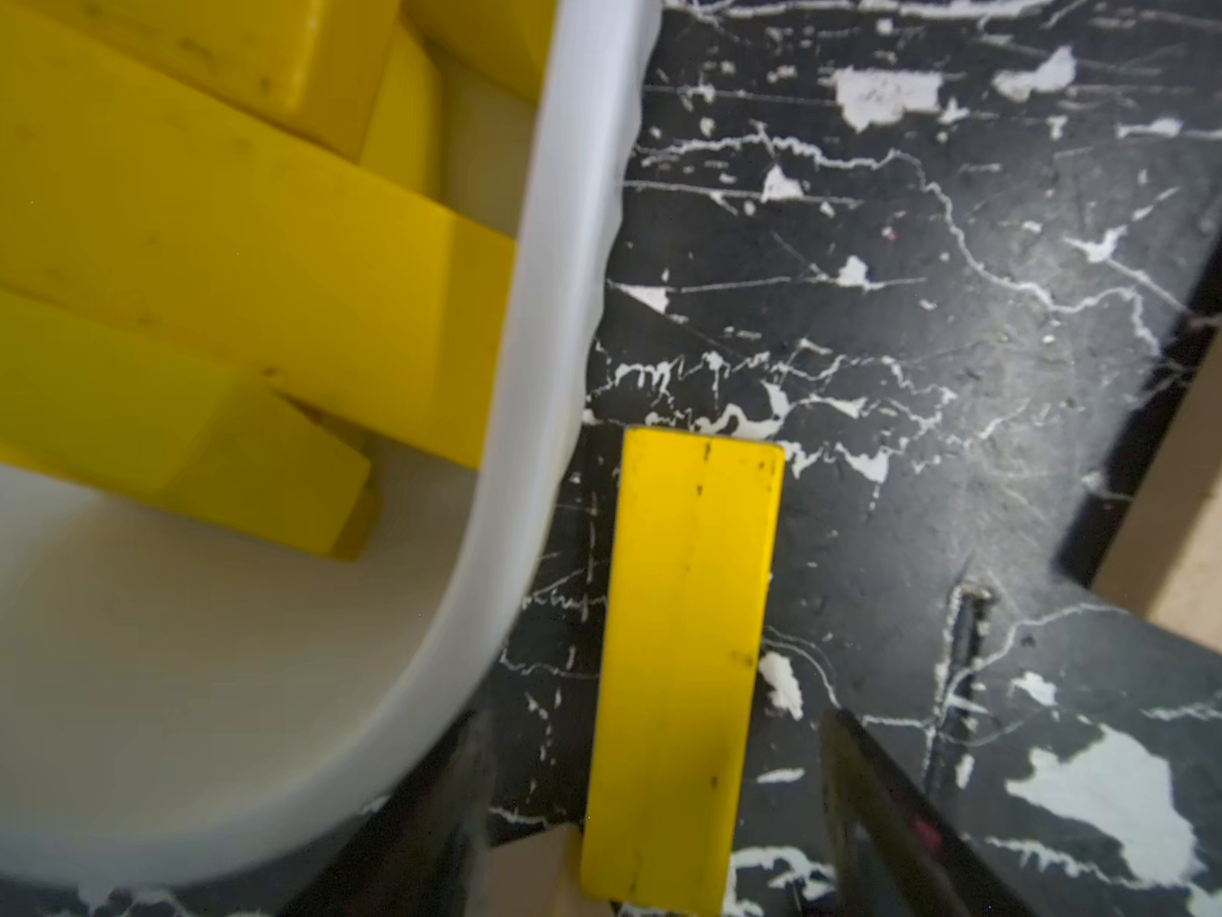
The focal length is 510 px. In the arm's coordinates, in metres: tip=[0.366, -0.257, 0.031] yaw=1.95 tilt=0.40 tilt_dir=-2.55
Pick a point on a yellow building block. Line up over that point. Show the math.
Yellow building block: at (689, 651)
Going straight down, the gripper lands at: (662, 725)
Offset right in the image ~ 0.006 m
Offset up in the image ~ 0.014 m
Image right, in the arm's axes = (cos(yaw), sin(yaw)) = (cos(1.95), sin(1.95)) = (-0.370, 0.929)
Image up, in the arm's axes = (-sin(yaw), cos(yaw)) = (-0.929, -0.370)
Move = offset right * image right + offset up * image up = 0.006 * (-0.370, 0.929) + 0.014 * (-0.929, -0.370) = (-0.015, 0.000) m
Goal = tip + move = (0.366, -0.257) + (-0.015, 0.000) = (0.351, -0.257) m
Distance to move = sqrt((-0.015)**2 + 0.000**2) = 0.015 m
Lined up before the move (within 0.02 m)? 0.015 < 0.02, so yes
